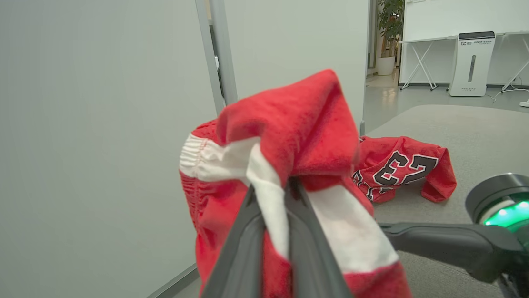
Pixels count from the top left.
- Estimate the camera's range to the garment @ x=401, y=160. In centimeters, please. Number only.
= 42
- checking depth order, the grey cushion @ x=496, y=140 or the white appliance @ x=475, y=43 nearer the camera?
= grey cushion
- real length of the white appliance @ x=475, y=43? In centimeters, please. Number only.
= 63
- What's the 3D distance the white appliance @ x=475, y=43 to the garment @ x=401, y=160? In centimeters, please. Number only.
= 283
